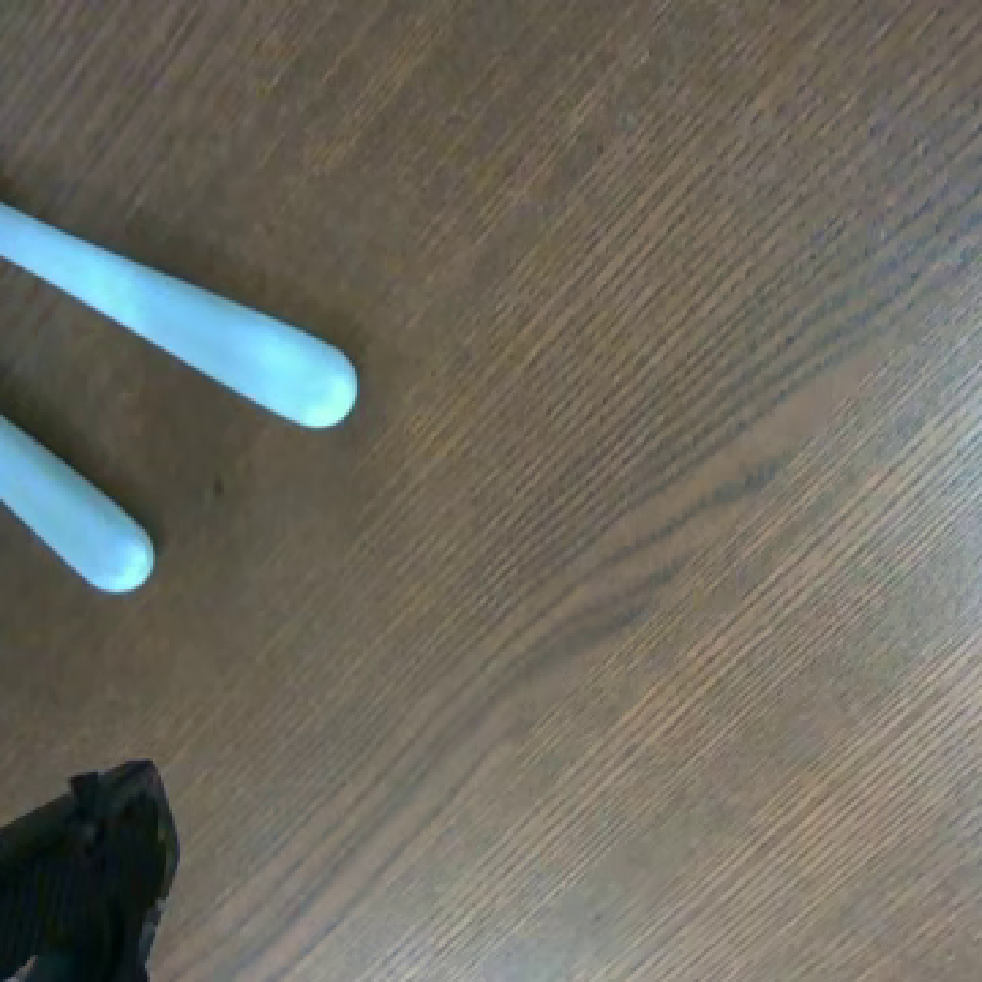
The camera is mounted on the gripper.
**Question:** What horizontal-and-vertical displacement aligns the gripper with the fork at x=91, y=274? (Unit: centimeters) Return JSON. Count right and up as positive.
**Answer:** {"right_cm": -13.0, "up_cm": 2.8}

